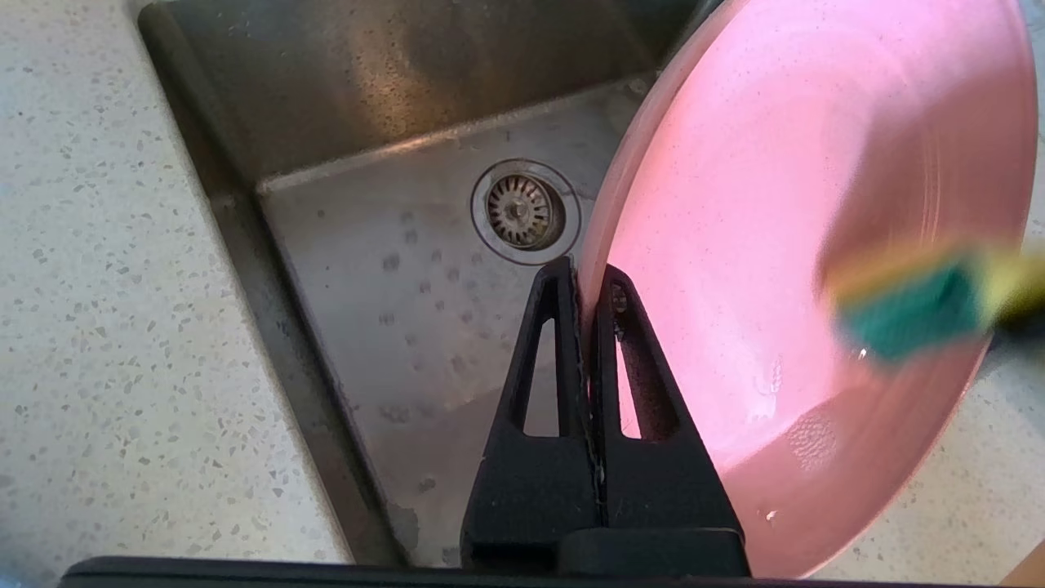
Looking through the camera, the drain seen at (524, 198) is about 0.548 metres away.
The span of the drain seen at (524, 198) from edge to edge is 0.114 metres.
